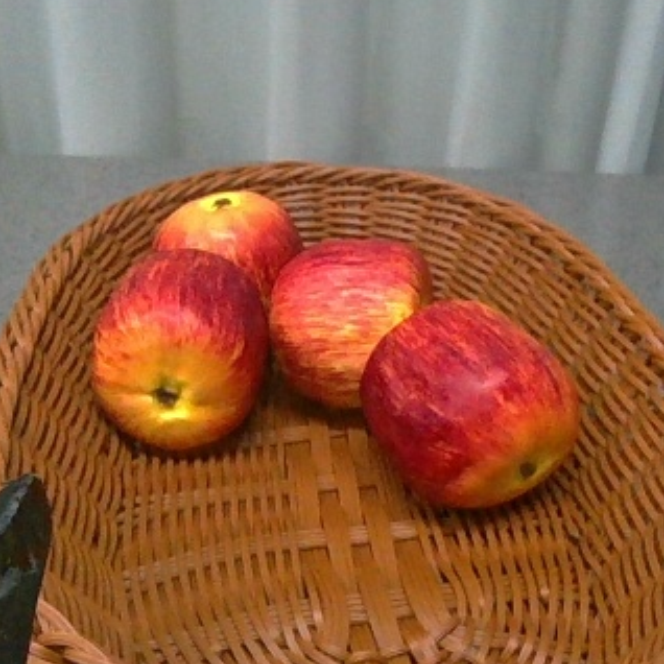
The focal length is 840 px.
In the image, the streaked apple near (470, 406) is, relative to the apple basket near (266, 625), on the right.
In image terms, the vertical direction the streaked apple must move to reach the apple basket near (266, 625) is down.
